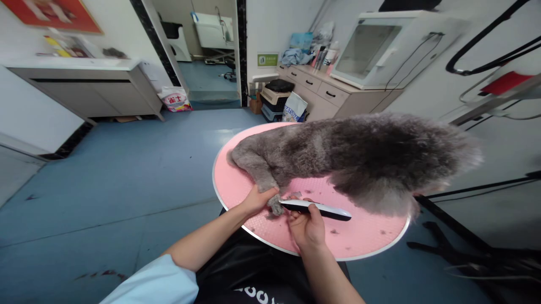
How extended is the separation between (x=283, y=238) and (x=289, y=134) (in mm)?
347

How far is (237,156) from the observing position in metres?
0.41

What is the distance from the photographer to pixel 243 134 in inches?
23.21

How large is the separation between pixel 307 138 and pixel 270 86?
1782mm

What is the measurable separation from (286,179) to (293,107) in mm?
1514

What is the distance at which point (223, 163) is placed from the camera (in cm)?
48.7

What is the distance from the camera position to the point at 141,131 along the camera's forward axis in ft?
5.88

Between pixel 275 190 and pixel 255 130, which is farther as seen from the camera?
pixel 255 130

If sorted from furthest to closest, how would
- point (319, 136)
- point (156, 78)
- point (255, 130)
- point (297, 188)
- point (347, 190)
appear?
1. point (156, 78)
2. point (255, 130)
3. point (297, 188)
4. point (319, 136)
5. point (347, 190)

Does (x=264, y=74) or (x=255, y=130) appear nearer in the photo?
(x=255, y=130)

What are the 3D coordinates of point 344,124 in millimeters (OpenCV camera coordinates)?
(134, -69, 229)

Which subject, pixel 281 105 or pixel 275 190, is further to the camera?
pixel 281 105

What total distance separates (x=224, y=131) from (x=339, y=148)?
1992 mm

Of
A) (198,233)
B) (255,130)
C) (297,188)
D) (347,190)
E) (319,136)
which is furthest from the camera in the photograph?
(255,130)

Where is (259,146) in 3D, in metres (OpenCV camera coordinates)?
(-0.021, -0.028, 0.356)

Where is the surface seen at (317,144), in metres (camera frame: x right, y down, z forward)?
(0.100, -0.026, 0.259)

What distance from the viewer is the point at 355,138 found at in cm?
20.6

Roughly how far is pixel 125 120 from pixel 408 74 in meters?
3.11

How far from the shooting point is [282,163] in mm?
314

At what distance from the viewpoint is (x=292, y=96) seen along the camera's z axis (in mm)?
1550

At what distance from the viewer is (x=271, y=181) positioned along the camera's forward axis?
347 millimetres

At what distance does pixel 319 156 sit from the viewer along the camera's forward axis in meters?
0.26

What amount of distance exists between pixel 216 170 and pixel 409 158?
1.581 ft
